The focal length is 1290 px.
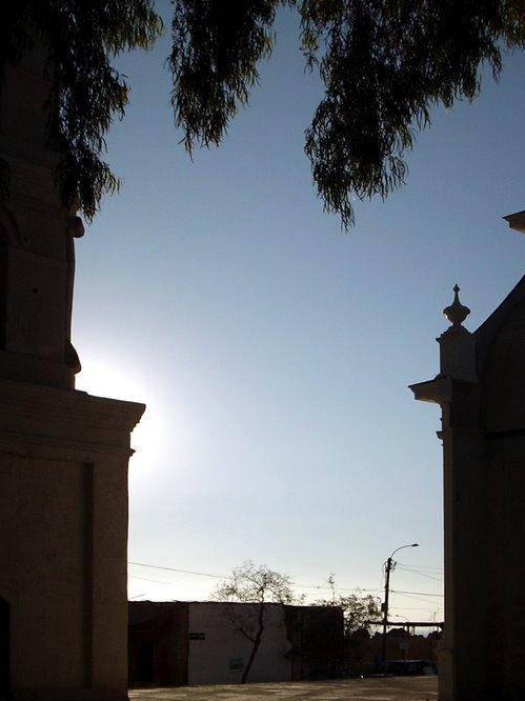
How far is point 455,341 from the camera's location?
735 inches

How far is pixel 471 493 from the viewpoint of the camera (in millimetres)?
18543

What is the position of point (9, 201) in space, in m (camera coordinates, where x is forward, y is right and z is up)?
(21.07, -4.08, 2.40)

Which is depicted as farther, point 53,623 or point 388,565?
point 388,565

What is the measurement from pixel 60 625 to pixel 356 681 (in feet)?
27.7

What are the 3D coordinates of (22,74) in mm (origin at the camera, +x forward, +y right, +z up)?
(21676, -3970, 4572)

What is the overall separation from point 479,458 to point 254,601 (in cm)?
3679

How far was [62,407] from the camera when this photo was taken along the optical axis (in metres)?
21.5

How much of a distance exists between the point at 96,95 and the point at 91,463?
1376cm

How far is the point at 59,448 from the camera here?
70.5ft

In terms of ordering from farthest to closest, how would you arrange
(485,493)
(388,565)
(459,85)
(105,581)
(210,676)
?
(388,565)
(210,676)
(105,581)
(485,493)
(459,85)

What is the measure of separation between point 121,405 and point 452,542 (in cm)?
684

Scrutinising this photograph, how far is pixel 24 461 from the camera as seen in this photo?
832 inches

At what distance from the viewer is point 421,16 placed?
361 inches

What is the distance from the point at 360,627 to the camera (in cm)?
5962

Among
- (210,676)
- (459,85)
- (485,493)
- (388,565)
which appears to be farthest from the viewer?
(388,565)

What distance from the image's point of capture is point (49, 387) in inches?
835

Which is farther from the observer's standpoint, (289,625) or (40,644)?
(289,625)

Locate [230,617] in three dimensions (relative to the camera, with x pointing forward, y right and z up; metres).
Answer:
(51.56, -1.27, -10.73)

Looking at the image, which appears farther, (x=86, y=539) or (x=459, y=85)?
(x=86, y=539)

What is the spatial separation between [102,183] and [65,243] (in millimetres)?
13641

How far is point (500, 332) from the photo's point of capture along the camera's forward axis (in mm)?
19261

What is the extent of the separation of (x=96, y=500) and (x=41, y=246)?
4.39m
